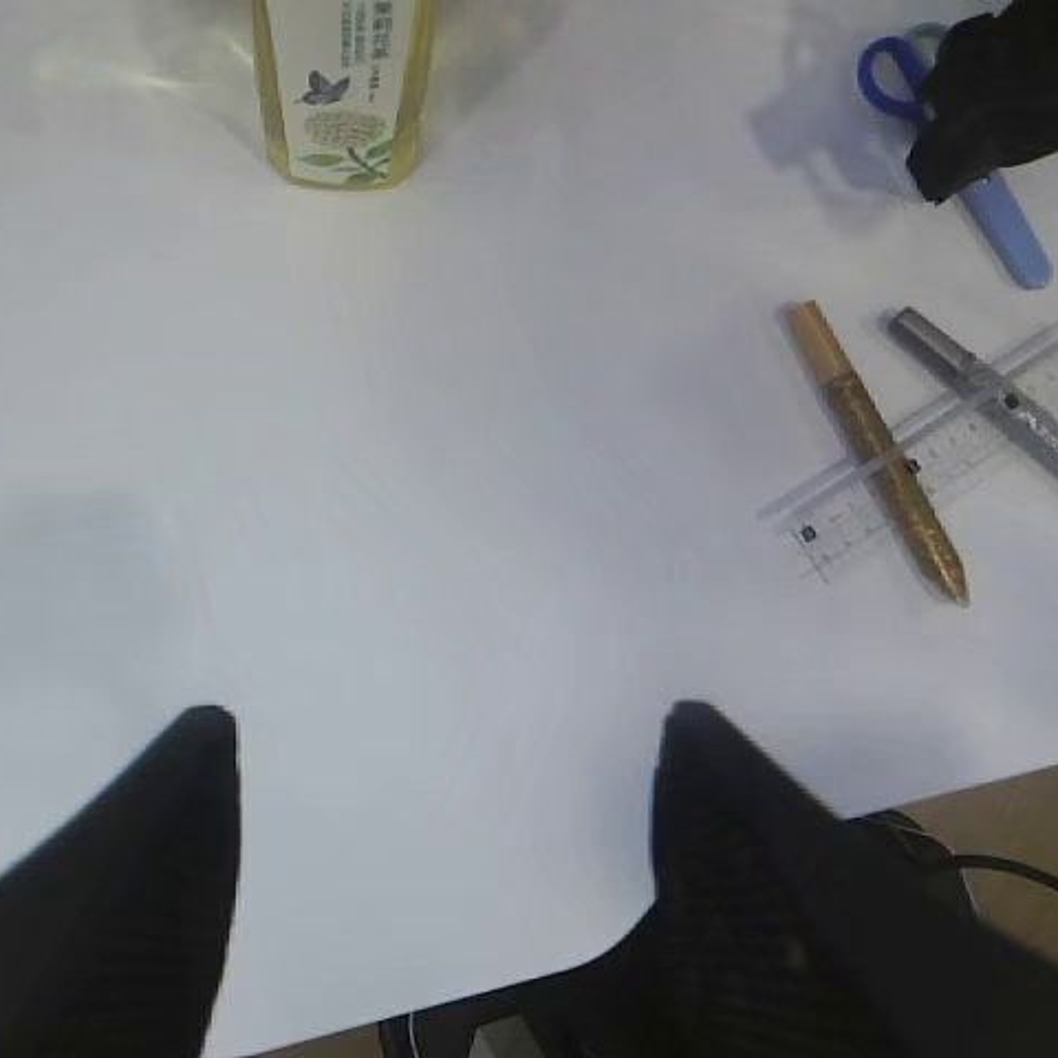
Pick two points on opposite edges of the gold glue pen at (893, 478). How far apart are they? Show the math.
True span ≈ 12.9 cm
Edges: (796, 307), (963, 602)
Span in the image = sqrt((963 - 796)^2 + (602 - 307)^2) = 339 px
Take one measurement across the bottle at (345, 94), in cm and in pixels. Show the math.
True span ≈ 5.6 cm
Edges: (261, 94), (424, 94)
Span in the image = 424 - 261 = 163 px
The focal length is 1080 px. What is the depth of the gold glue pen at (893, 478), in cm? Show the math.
Distance = focal length * true span / span in the image = 1080 * 12.9 / 339 = 41.1 cm
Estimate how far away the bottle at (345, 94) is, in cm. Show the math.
Distance = focal length * true span / span in the image = 1080 * 5.6 / 163 = 37.1 cm
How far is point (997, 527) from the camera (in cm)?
42.4
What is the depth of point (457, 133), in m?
0.44
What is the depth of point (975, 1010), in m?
0.07
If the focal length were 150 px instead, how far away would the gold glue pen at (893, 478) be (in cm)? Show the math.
Distance = focal length * true span / span in the image = 150 * 12.9 / 339 = 5.7 cm
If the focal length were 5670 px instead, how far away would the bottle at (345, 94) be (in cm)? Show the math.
Distance = focal length * true span / span in the image = 5670 * 5.6 / 163 = 194.8 cm
